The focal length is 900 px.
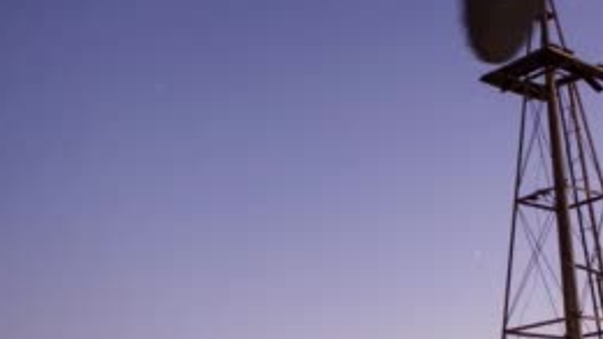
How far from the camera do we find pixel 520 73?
24.3 meters

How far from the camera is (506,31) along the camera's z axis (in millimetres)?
24046

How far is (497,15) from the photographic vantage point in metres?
24.0

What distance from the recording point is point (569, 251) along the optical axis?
22718 mm

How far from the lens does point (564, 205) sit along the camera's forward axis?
23.0m

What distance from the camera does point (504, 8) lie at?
78.7ft

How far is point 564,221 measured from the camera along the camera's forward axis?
22.9 m

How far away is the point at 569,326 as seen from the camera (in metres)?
22.3

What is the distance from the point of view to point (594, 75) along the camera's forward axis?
80.2ft

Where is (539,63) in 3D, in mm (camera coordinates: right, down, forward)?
(6488, -2879, 23878)
